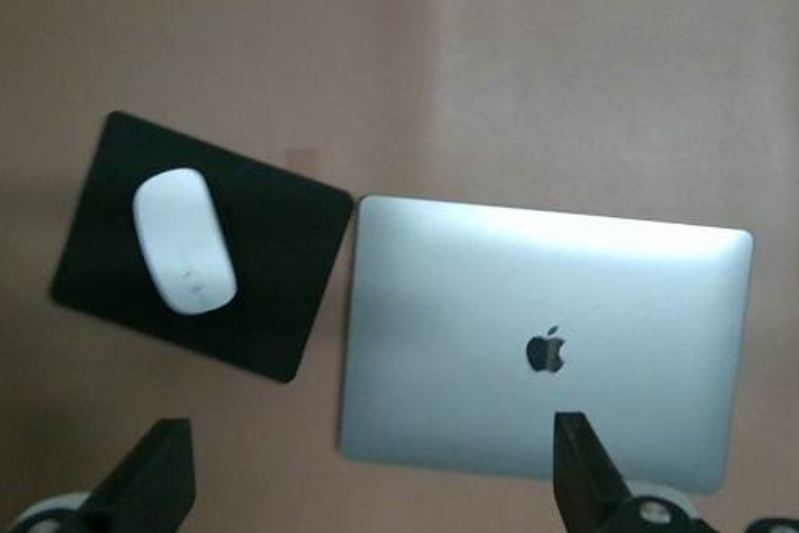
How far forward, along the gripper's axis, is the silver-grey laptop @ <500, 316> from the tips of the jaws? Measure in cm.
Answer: 30.6 centimetres from the fingertips.
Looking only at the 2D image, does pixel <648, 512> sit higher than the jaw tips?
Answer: No.
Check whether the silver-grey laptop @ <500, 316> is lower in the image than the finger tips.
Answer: No.
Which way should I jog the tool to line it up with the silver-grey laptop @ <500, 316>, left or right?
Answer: That's right.
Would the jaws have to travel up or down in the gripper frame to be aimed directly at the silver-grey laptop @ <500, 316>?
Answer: Go down.
